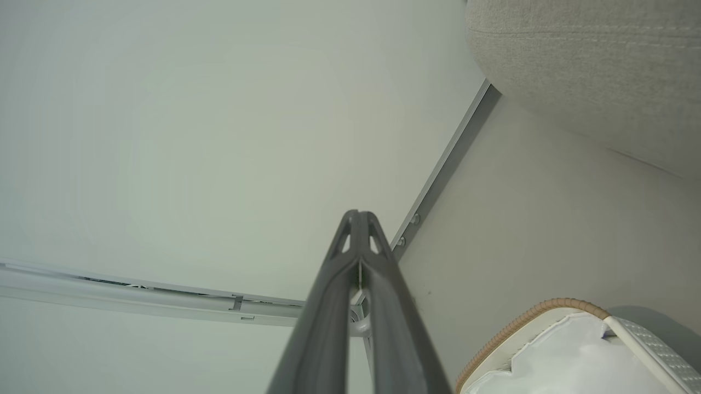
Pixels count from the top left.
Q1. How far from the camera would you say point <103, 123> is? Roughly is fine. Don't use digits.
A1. five hundred thirty-nine millimetres

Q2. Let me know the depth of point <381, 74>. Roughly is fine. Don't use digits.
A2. five hundred eighty-two millimetres

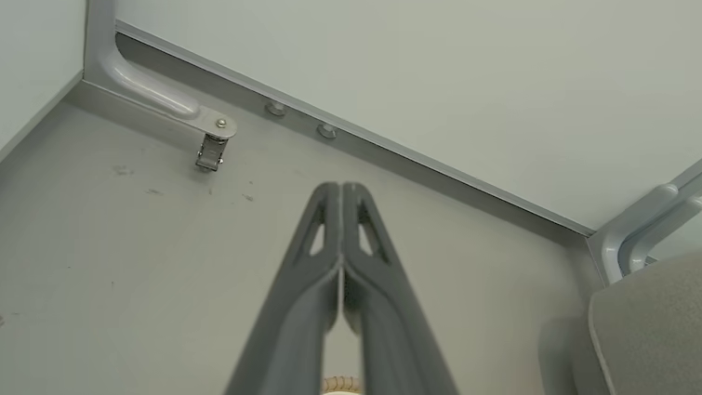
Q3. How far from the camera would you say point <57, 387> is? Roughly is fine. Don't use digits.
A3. four hundred twenty-one millimetres

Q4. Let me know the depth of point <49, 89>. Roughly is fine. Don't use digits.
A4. four hundred eighty-seven millimetres

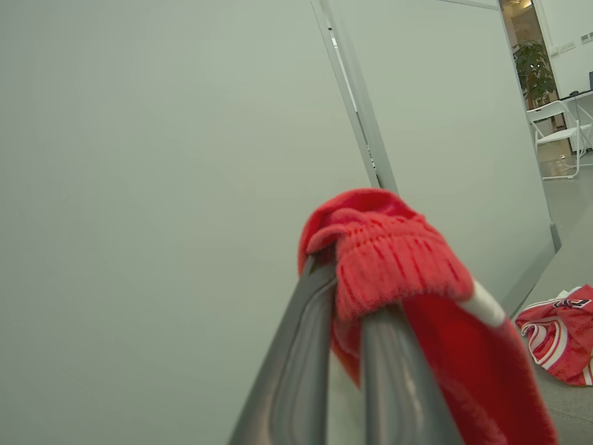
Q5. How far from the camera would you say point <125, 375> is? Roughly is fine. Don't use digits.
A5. four hundred sixty-five millimetres

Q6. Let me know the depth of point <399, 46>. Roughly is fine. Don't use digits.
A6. eight hundred fifteen millimetres

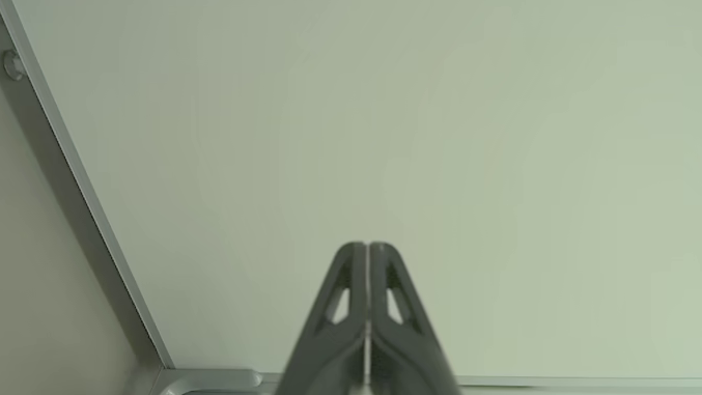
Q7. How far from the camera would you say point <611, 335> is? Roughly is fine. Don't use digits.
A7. seven hundred fifty-five millimetres

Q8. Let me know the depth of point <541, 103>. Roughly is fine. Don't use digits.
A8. five hundred sixty-nine millimetres

